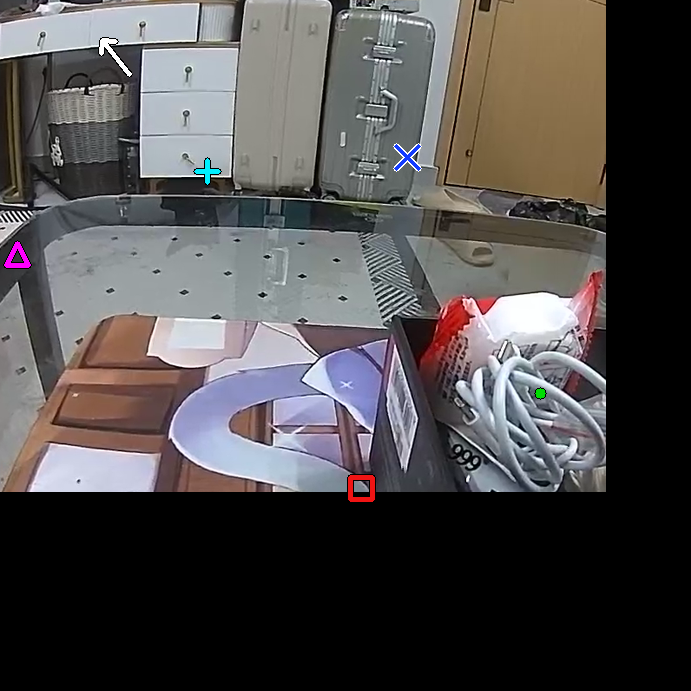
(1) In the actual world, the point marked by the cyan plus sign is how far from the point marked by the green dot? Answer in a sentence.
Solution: In the real scene, the point marked by the cyan plus sign and the point marked by the green dot are separated by 74.2 inches, point to point.
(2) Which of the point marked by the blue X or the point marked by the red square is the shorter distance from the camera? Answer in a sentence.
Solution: The point marked by the blue X and the point marked by the red square differ in depth, and the closer of them is the point marked by the red square.
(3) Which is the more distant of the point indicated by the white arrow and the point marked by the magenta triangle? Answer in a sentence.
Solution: Comparing the point marked by the magenta triangle and the point indicated by the white arrow, the more distant object is the point indicated by the white arrow.
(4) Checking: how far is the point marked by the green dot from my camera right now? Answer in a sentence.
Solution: The depth of the point marked by the green dot is 4.7 inches.
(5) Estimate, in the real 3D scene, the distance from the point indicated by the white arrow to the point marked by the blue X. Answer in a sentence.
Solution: Between the point indicated by the white arrow and the point marked by the blue X, the distance is 46.5 inches.
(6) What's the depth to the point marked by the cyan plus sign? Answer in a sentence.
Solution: As far as I can tell, the point marked by the cyan plus sign is 76.0 inches from the camera.
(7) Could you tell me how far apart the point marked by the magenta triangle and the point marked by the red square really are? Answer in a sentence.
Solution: The real-world distance between the point marked by the magenta triangle and the point marked by the red square is approximately 15.6 inches.
